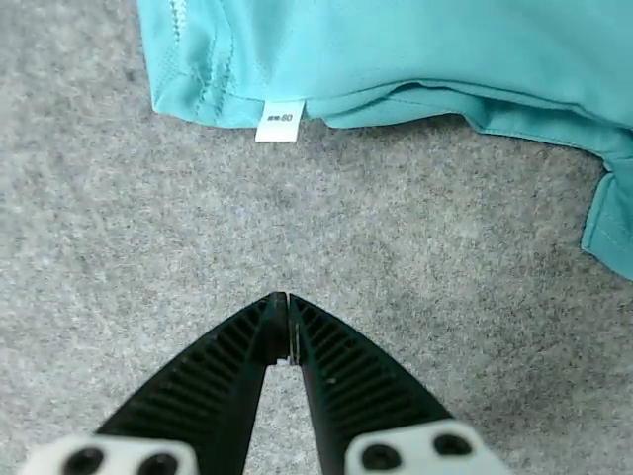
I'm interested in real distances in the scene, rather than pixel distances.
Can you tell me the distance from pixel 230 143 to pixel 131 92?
0.135ft

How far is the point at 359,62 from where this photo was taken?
0.485 feet

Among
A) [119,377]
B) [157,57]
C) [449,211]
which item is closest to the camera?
[157,57]

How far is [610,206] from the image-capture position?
0.579 ft

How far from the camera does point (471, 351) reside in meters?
0.20

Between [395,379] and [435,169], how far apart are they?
10.5 cm

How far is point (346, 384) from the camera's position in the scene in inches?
3.65

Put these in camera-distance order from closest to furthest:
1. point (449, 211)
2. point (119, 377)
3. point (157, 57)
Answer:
point (157, 57) < point (449, 211) < point (119, 377)

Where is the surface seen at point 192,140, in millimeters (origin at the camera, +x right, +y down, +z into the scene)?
(-44, -36, 176)

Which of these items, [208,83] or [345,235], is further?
[345,235]

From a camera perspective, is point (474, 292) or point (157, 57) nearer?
point (157, 57)

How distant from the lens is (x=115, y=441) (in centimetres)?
7.5

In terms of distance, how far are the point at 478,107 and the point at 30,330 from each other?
21.3 centimetres

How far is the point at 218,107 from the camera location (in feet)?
0.53

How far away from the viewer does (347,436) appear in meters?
0.08

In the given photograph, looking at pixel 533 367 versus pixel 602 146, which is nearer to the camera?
pixel 602 146

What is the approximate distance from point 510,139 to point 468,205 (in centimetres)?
2.9

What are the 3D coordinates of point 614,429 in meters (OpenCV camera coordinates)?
(0.148, 0.095, 0.214)

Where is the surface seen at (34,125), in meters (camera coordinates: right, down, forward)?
(-0.105, -0.042, 0.175)

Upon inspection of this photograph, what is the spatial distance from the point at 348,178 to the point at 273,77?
0.05 metres

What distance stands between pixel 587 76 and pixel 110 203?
181 mm

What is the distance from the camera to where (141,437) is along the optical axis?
0.08 m

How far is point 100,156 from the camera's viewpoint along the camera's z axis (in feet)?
0.59
